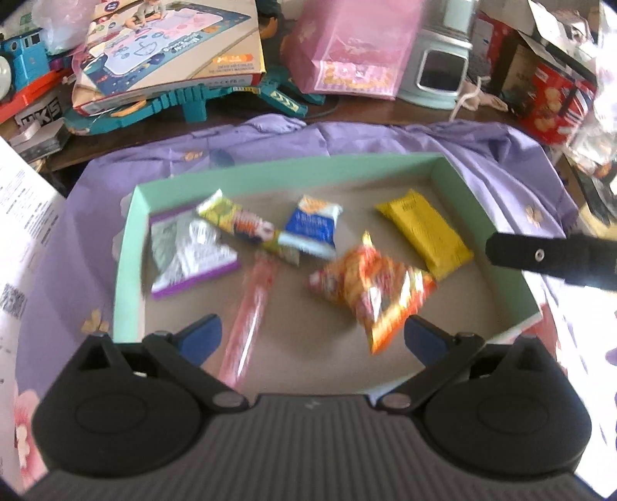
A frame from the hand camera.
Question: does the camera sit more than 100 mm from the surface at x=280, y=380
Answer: Yes.

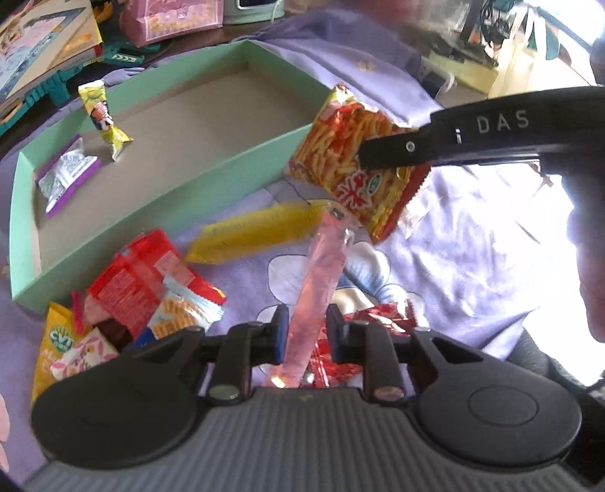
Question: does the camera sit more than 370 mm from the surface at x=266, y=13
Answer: Yes.

